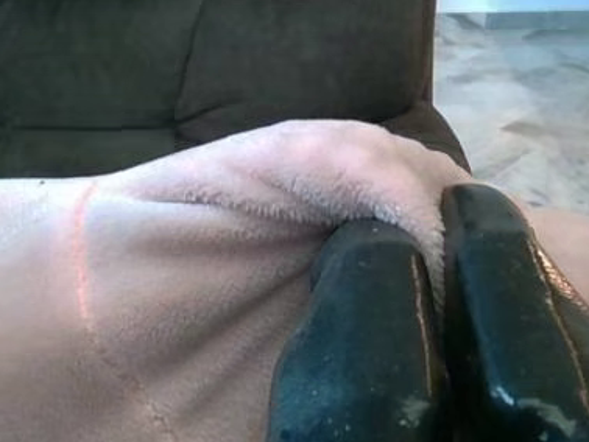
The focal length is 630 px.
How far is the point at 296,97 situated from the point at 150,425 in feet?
2.436

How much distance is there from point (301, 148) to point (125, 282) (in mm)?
34

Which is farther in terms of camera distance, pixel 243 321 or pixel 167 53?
pixel 167 53

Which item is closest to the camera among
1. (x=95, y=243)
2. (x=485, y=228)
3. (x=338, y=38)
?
(x=485, y=228)

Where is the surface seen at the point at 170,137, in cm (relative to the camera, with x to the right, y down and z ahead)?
(-16.8, -11.4, 85.1)

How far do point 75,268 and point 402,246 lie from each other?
0.053 metres

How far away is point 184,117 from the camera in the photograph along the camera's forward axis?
0.841 m

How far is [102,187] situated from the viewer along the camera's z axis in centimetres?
11.0

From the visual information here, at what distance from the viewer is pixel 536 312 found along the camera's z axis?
0.062 metres

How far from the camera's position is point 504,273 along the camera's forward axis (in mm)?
67

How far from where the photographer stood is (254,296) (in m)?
0.095

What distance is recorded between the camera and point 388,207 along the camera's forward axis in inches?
3.37

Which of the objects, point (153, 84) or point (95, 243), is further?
point (153, 84)

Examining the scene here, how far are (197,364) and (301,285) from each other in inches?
0.78

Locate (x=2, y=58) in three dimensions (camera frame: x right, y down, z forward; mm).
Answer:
(-392, -219, 850)

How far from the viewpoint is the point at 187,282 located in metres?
0.095

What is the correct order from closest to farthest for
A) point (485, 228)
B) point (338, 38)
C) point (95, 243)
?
point (485, 228)
point (95, 243)
point (338, 38)

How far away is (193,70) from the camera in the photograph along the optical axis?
823mm

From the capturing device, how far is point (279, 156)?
0.095 metres

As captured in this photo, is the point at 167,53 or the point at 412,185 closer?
the point at 412,185

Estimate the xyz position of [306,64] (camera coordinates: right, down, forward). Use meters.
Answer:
(0.014, -0.202, 0.802)

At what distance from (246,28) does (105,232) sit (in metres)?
0.750
